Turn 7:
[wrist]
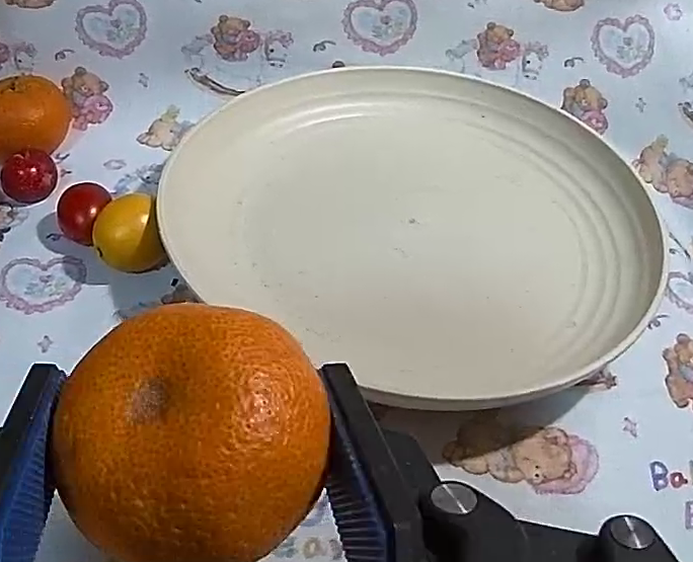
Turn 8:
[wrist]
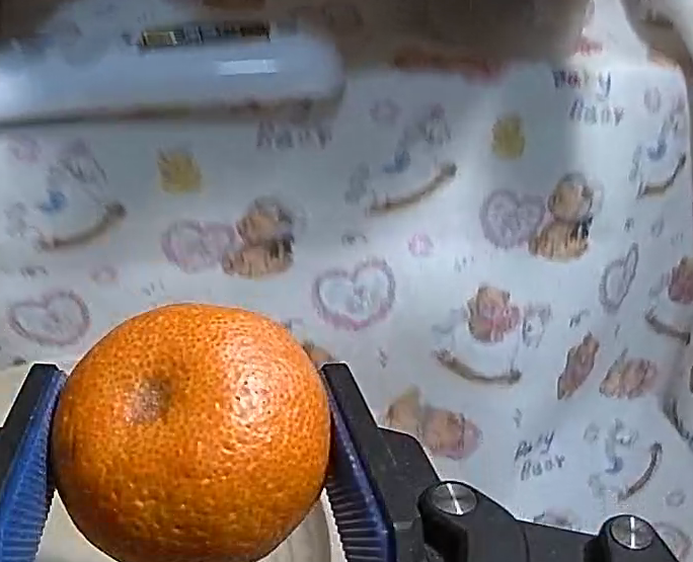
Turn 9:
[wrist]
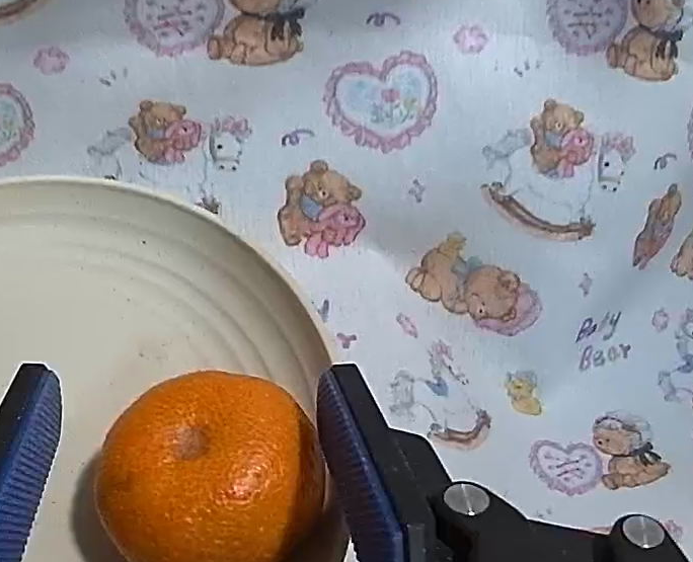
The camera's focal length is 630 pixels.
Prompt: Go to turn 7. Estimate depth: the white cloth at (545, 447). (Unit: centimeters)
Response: I'd estimate 18.4 cm.

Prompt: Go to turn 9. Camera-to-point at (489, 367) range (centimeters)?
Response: Maybe 22.4 cm.

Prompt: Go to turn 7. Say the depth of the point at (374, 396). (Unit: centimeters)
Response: Looks like 16.5 cm.

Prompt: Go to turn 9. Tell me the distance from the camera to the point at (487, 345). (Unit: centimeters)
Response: 22.5 cm from the camera.

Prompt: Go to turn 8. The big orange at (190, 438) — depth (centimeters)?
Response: Close to 9.1 cm.

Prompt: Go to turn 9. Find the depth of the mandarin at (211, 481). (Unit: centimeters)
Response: Roughly 11.5 cm from the viewpoint.

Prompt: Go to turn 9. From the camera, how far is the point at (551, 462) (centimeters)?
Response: I'd estimate 20.2 cm.

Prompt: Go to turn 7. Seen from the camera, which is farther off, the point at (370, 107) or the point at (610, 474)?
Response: The point at (370, 107) is the more distant one.

